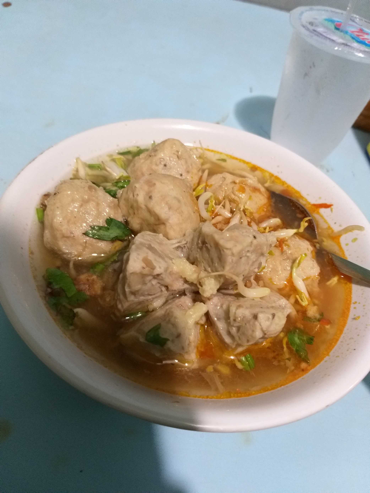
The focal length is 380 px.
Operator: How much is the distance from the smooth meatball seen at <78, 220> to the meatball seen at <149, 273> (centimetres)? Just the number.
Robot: 4.9
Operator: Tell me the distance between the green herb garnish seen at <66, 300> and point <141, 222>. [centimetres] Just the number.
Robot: 5.4
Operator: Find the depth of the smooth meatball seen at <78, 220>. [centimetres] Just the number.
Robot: 18.7
